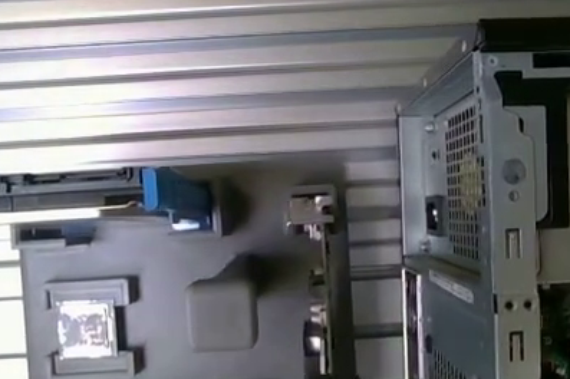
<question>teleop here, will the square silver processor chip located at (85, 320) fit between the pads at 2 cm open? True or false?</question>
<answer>False</answer>
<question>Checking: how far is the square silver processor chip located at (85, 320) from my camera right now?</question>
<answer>Depth: 361 mm.</answer>
